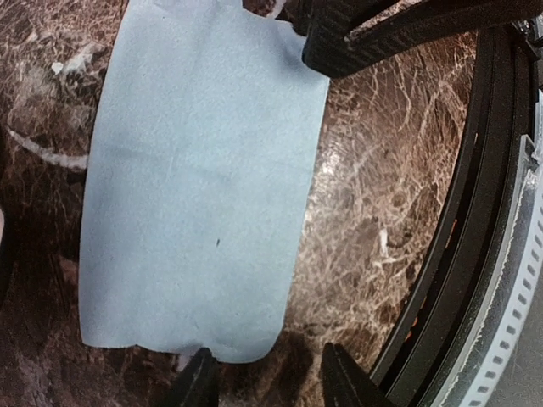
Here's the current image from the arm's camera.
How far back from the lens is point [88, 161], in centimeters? 8.8
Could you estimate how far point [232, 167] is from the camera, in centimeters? 9.9
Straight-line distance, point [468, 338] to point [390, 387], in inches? 2.2
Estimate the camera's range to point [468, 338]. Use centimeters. 12.2
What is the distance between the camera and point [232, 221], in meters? 0.099
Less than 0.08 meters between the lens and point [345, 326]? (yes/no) no
